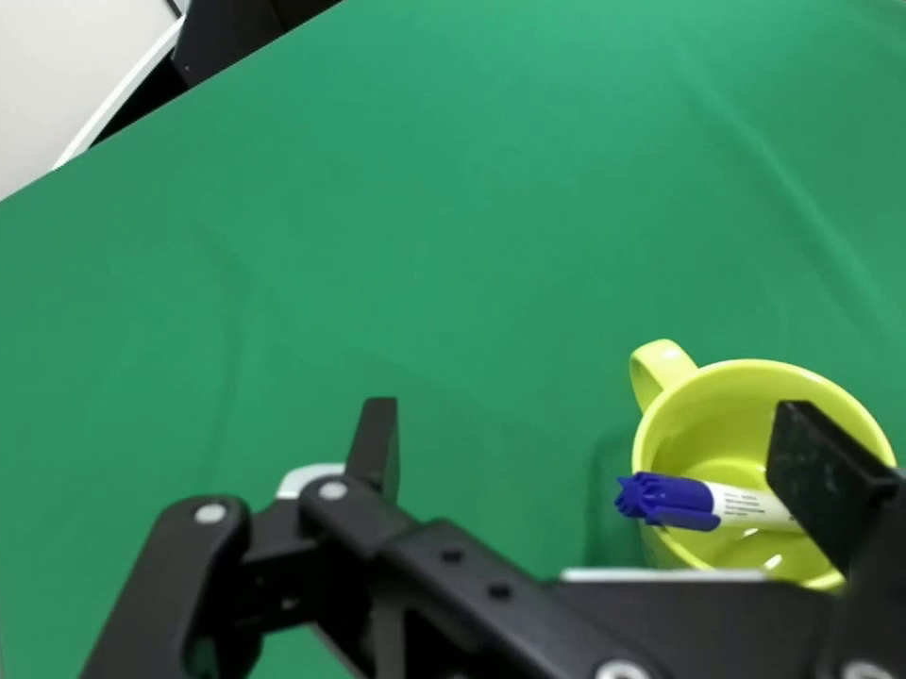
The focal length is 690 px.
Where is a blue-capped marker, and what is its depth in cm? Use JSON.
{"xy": [669, 501], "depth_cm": 24.5}
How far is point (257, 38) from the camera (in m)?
1.148
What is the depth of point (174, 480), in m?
0.413
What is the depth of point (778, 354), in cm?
36.0
